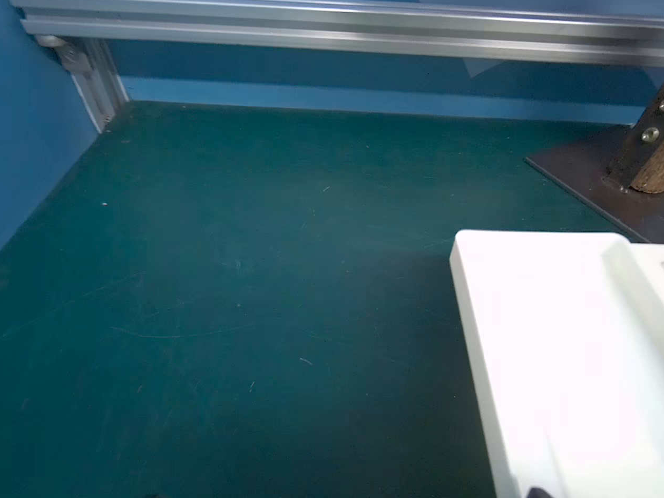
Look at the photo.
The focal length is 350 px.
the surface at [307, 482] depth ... 15.4 centimetres
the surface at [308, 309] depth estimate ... 22.0 centimetres
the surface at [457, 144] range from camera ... 35.1 centimetres
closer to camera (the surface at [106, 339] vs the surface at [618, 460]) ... the surface at [618, 460]
